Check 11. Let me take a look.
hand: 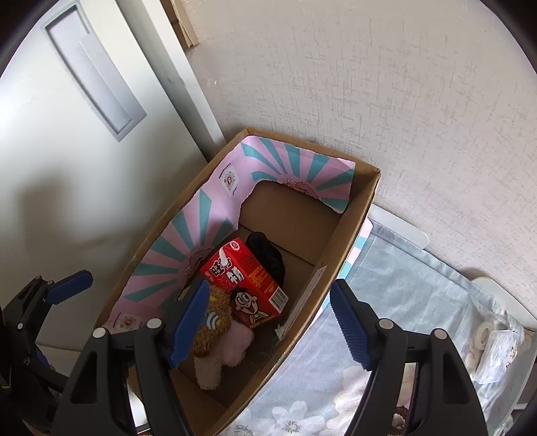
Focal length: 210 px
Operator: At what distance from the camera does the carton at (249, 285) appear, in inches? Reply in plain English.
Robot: I'd say 7.4 inches.
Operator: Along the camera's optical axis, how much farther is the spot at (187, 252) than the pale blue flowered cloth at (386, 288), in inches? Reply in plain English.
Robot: Around 1.3 inches, I think.
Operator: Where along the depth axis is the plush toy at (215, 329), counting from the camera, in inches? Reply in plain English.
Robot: The depth is 6.9 inches.
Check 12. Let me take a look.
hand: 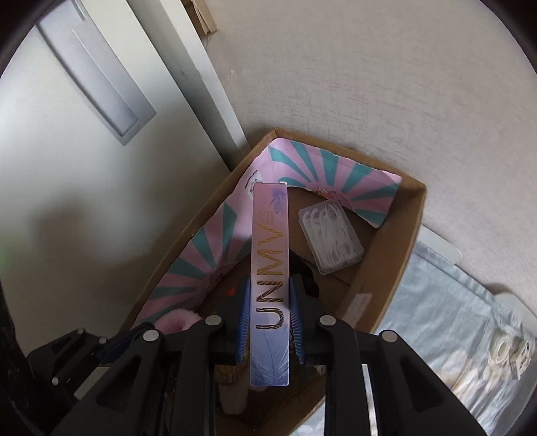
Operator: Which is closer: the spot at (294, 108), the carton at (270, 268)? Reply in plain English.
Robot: The carton at (270, 268) is the nearer one.
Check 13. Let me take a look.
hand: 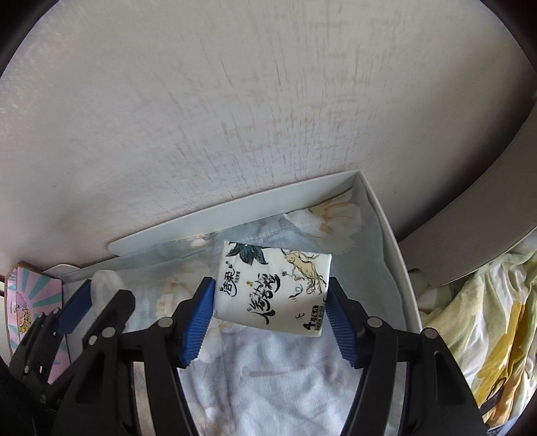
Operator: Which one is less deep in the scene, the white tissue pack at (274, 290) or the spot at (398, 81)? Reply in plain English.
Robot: The white tissue pack at (274, 290) sits closer.
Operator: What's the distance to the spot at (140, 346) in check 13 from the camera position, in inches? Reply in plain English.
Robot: Roughly 2.4 inches from the viewpoint.
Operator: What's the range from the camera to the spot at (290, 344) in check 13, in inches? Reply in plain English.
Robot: It's about 6.2 inches away.
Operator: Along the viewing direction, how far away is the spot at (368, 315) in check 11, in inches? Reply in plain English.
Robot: Close to 3.0 inches.
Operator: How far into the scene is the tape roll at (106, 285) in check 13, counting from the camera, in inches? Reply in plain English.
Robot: About 8.2 inches.
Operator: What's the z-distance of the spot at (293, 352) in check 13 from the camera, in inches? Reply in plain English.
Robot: It's 6.1 inches away.
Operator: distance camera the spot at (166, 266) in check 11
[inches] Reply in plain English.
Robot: I'd estimate 8.6 inches.
